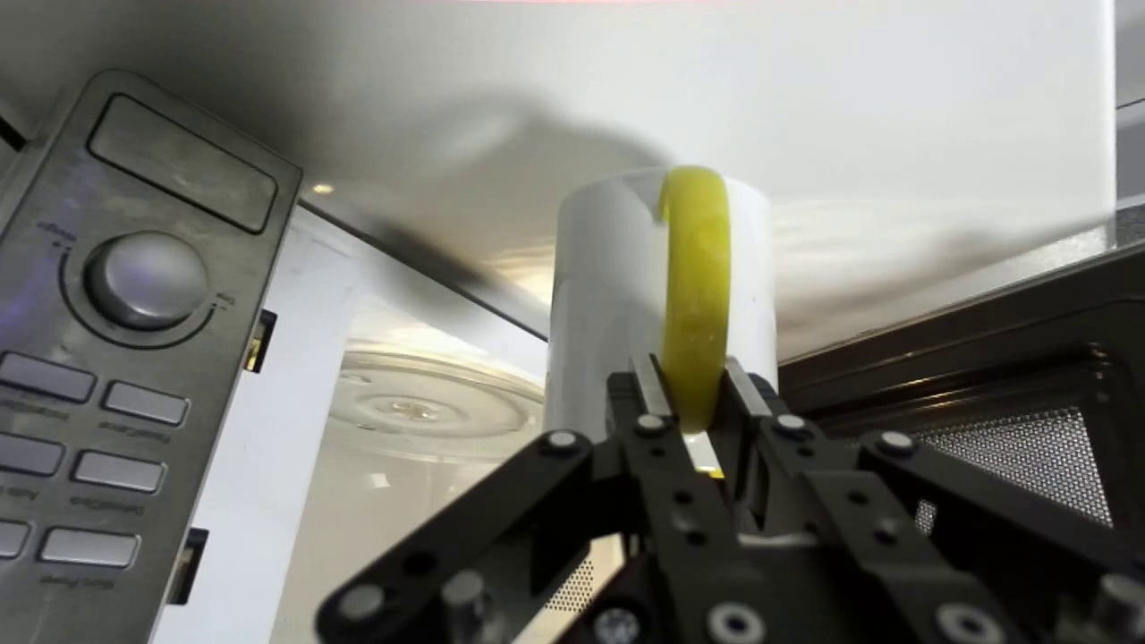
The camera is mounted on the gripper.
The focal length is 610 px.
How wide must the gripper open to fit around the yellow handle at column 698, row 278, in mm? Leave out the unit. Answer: 16
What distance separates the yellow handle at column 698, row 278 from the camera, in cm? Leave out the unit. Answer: 15.4
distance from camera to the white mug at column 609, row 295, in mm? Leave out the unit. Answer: 178
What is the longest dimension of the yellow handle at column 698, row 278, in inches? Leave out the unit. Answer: 2.9
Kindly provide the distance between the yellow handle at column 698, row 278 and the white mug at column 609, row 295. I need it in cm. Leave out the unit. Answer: 3.2
